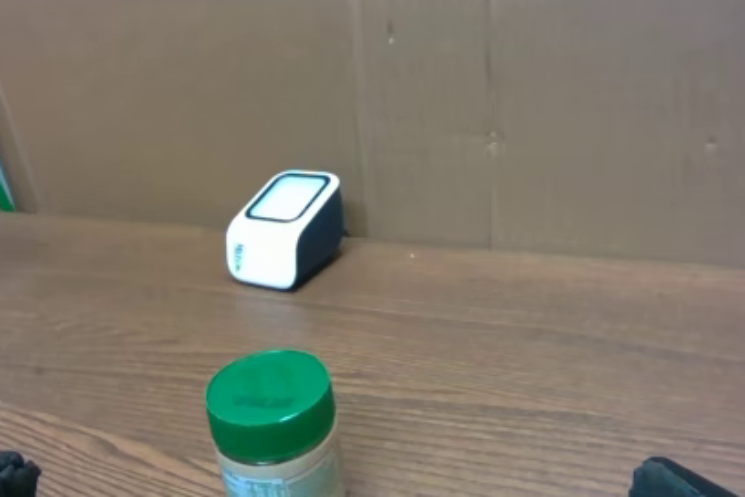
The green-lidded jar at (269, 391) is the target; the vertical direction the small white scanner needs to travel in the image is down.
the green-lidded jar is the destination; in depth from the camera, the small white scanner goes closer
